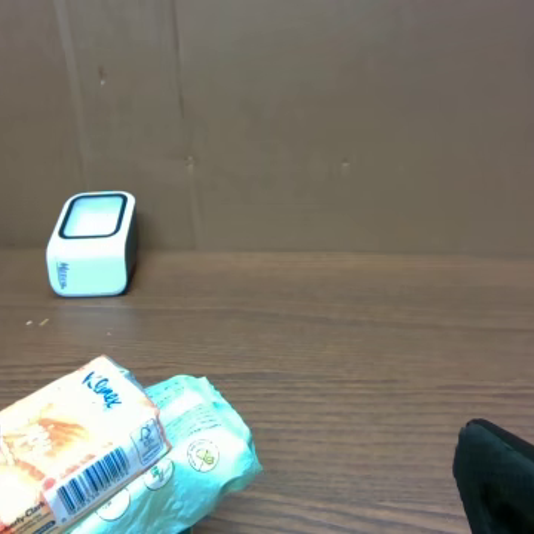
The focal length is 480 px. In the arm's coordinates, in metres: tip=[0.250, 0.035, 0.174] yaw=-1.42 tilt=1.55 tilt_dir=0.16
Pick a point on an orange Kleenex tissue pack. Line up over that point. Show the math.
Orange Kleenex tissue pack: pixel (85, 439)
Going straight down, the gripper lands: below the image
Offset right in the image ~ -0.057 m
Offset up in the image ~ 0.060 m
Image right, in the arm's axes = (cos(yaw), sin(yaw)) = (cos(-1.42), sin(-1.42)) = (0.150, -0.989)
Image up, in the arm's axes = (-sin(yaw), cos(yaw)) = (0.989, 0.150)
Move = offset right * image right + offset up * image up = -0.057 * (0.150, -0.989) + 0.060 * (0.989, 0.150) = (0.051, 0.065) m
Target = tip + move = (0.250, 0.035) + (0.051, 0.065) = (0.301, 0.100) m
Length of the move = sqrt(0.051**2 + 0.065**2) = 0.083 m
Lined up to begin with (within 0.02 m)? 0.083 >= 0.02, so no
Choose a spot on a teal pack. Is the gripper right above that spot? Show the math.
Teal pack: pixel (209, 466)
Going straight down, the gripper lands: below the image
Offset right in the image ~ -0.012 m
Offset up in the image ~ 0.065 m
Image right, in the arm's axes = (cos(yaw), sin(yaw)) = (cos(-1.42), sin(-1.42)) = (0.150, -0.989)
Image up, in the arm's axes = (-sin(yaw), cos(yaw)) = (0.989, 0.150)
Move = offset right * image right + offset up * image up = -0.012 * (0.150, -0.989) + 0.065 * (0.989, 0.150) = (0.062, 0.022) m
Target = tip + move = (0.250, 0.035) + (0.062, 0.022) = (0.312, 0.057) m
Length of the move = sqrt(0.062**2 + 0.022**2) = 0.066 m
Lined up (within 0.02 m)? 0.066 >= 0.02, so no
